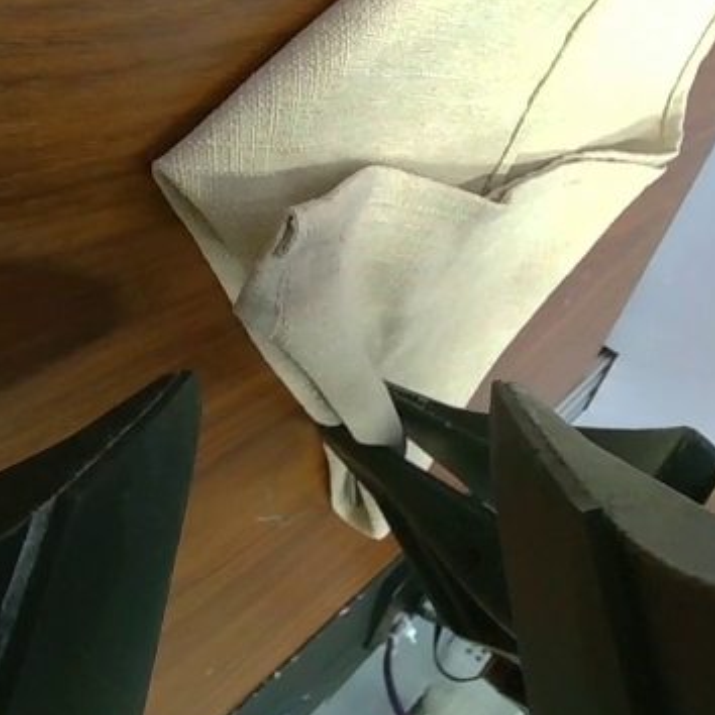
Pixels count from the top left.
1. Determine the axial distance between the fingertips and the cloth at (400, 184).
Around 2.8 inches forward.
2. Relative to where the hand is now, is the cloth left or right?
Easy: right.
